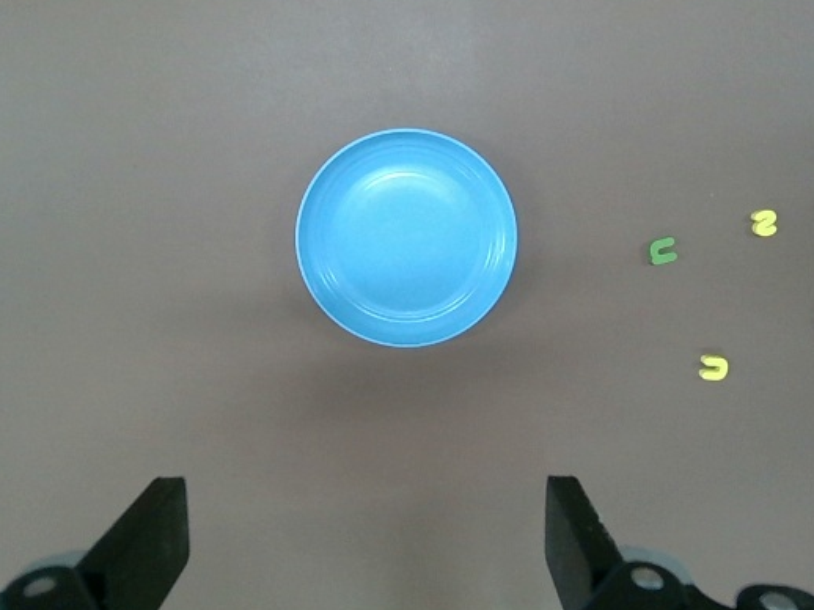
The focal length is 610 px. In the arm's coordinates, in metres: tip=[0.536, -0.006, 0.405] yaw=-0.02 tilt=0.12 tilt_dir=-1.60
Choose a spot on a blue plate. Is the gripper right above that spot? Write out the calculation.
Blue plate: at (407, 225)
Where the gripper would land: (395, 236)
Offset right in the picture ≈ 0.011 m
Offset up in the picture ≈ 0.010 m
Picture right, in the arm's axes = (cos(yaw), sin(yaw)) = (cos(-0.02), sin(-0.02)) = (1.000, -0.020)
Picture up, in the arm's axes = (-sin(yaw), cos(yaw)) = (0.020, 1.000)
Move = offset right × picture right + offset up × picture up = 0.011 × (1.000, -0.020) + 0.010 × (0.020, 1.000) = (0.011, 0.010) m
New position = tip + move = (0.536, -0.006) + (0.011, 0.010) = (0.547, 0.004) m
Length of the move = √(0.011² + 0.010²) = 0.015 m
Lined up (within 0.02 m)? 0.015 < 0.02, so yes
